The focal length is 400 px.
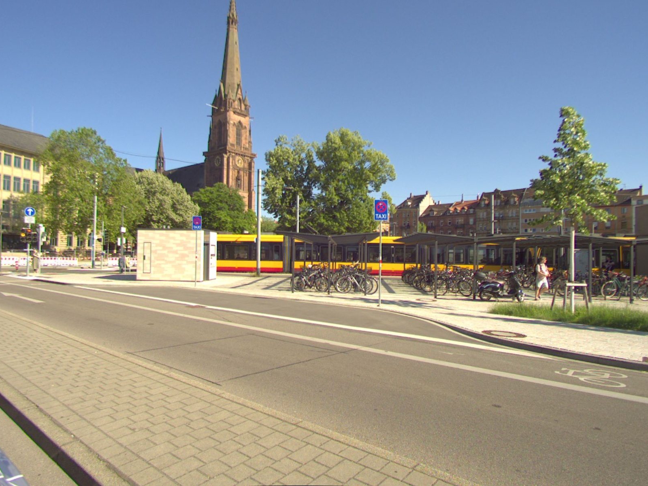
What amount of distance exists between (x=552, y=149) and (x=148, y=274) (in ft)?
63.8

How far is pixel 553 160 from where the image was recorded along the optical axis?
37.7 ft

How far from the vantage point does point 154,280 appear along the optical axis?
2183 centimetres

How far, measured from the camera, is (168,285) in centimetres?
2008

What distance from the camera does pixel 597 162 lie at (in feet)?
35.8

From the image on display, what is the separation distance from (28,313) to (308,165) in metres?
60.6

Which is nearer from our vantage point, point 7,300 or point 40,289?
point 7,300

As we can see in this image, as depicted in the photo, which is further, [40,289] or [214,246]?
[214,246]

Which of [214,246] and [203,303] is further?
[214,246]

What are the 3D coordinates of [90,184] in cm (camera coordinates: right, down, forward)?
(-3577, -867, 5986)

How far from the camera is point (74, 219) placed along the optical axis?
6639 cm

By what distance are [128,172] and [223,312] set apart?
6335cm

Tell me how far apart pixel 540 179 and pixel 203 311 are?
1076 cm

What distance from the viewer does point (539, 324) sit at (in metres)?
9.82

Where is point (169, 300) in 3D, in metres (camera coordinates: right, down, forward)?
(-5.38, 1.93, 13.75)

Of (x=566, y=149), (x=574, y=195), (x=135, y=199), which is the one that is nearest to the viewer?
(x=574, y=195)

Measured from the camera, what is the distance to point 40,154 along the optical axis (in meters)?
61.0

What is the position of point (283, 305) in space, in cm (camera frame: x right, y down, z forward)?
(-126, 188, 1240)

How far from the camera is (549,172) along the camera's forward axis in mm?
12100

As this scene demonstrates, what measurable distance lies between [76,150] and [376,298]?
60.3 m

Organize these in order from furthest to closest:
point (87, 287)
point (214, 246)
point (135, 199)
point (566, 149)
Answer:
point (135, 199) > point (214, 246) > point (87, 287) > point (566, 149)

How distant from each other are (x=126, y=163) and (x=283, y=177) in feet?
86.4

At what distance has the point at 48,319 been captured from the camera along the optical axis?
28.6 feet
